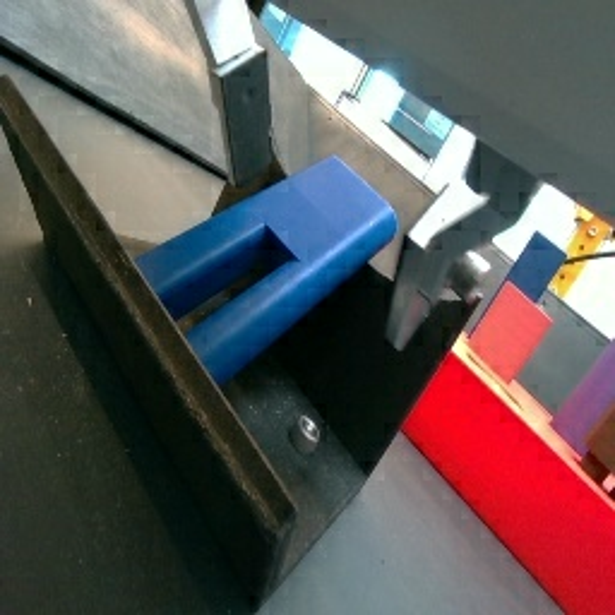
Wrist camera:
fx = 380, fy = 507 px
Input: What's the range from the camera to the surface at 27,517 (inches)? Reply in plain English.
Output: The estimated depth of the surface at 27,517 from the camera is 2.8 inches.
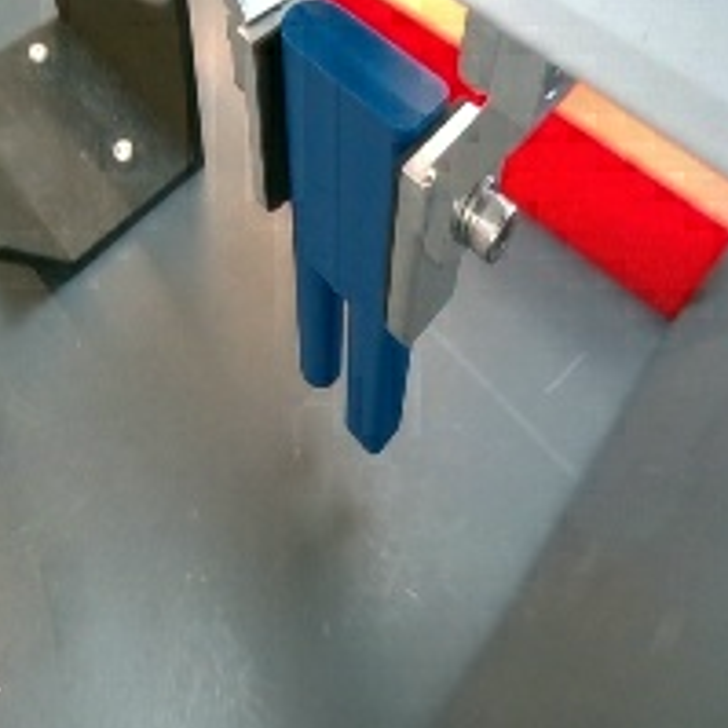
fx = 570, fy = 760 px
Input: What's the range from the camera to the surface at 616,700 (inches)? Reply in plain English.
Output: The estimated depth of the surface at 616,700 from the camera is 6.6 inches.
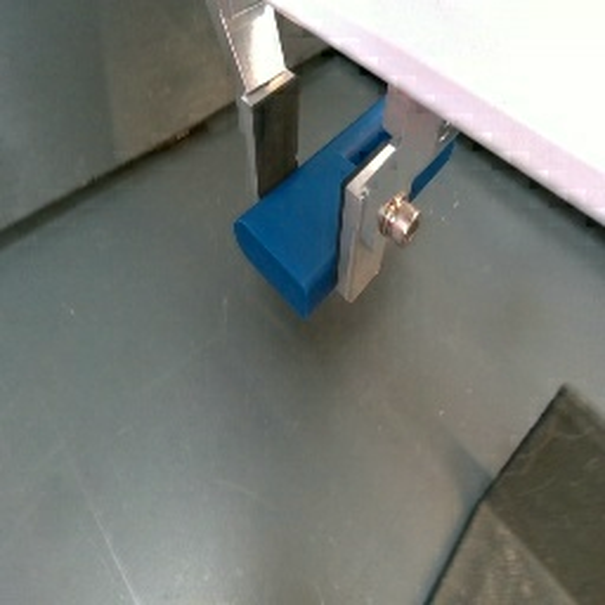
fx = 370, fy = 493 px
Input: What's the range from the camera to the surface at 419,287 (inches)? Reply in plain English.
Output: The estimated depth of the surface at 419,287 from the camera is 7.2 inches.
